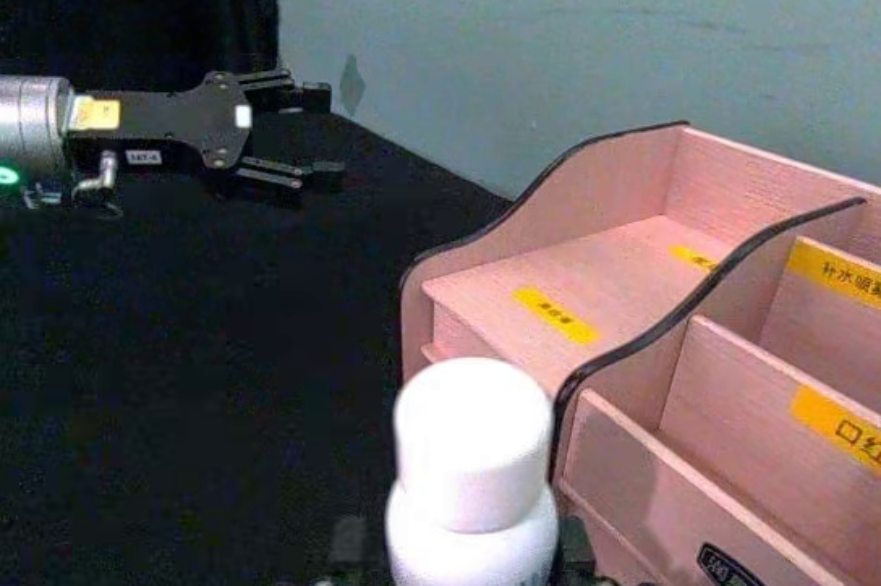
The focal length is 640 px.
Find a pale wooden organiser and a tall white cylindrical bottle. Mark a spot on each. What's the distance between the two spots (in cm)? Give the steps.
Pale wooden organiser: pixel (731, 309), depth ≈ 26.6 cm
Tall white cylindrical bottle: pixel (472, 512), depth ≈ 13.2 cm
Offset across the image ≈ 12.7 cm
Depth offset = 26.6 − 13.2 = 13.4 cm
Straight-line distance = √(offset across the image² + depth offset²) = √(12.7² + 13.4²) = 18.5 cm
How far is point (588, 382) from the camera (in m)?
0.236
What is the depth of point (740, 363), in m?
0.237
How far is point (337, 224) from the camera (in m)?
0.573
